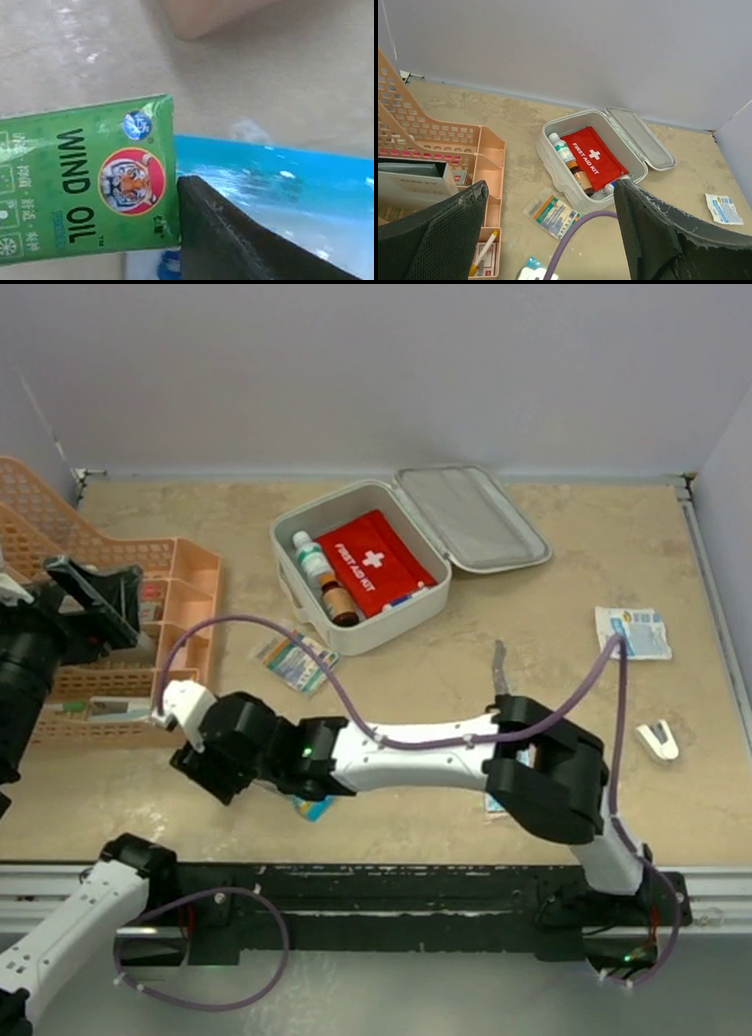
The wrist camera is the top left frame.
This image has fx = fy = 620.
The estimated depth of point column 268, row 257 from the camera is 10 centimetres.
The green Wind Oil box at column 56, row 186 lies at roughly 13 centimetres from the camera.
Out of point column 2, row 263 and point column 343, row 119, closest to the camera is point column 2, row 263.
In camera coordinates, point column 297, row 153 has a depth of 23 centimetres.
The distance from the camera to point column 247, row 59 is 24 centimetres.
